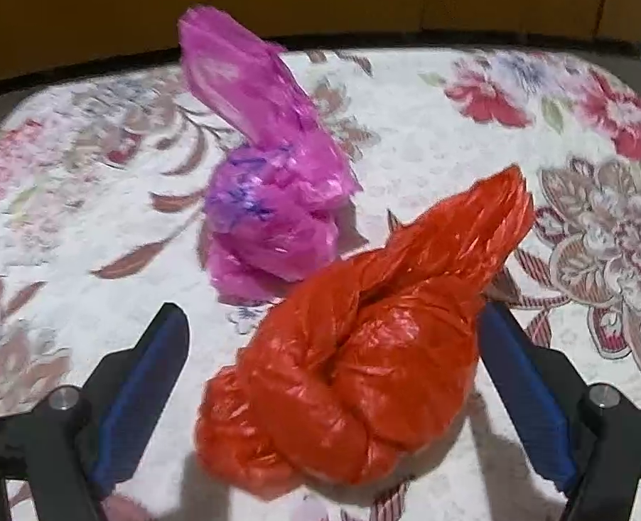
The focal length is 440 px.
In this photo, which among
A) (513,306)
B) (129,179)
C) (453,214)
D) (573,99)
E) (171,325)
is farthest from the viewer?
(573,99)

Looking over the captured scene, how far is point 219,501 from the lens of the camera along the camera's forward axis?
126mm

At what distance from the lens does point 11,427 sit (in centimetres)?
6.6

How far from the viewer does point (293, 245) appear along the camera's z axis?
0.164 meters

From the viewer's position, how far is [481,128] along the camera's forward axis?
25.0cm

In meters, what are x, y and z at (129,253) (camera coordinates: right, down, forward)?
(-0.091, -0.001, 0.195)

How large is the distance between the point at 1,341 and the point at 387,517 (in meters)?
0.177

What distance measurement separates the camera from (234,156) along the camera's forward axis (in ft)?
0.584

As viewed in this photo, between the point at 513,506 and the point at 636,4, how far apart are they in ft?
6.762

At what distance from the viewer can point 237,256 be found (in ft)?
0.560

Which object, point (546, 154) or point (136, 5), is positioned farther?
point (136, 5)

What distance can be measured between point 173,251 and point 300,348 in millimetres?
104

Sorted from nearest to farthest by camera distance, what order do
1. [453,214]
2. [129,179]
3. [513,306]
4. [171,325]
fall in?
[171,325], [453,214], [513,306], [129,179]

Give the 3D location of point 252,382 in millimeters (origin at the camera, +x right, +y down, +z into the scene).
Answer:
(-19, 35, 119)

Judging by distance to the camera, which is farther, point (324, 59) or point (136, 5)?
point (136, 5)

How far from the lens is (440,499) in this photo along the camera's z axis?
0.123 meters

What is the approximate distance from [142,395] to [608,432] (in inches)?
3.60

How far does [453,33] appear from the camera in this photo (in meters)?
1.436

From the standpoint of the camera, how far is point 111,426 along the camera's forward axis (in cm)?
7.0

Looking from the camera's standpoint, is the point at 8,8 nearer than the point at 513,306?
No

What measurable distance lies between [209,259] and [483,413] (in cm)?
12.3

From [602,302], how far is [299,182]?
0.469 ft

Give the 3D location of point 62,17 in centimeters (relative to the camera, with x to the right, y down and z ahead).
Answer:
(-95.8, -83.7, 119.9)
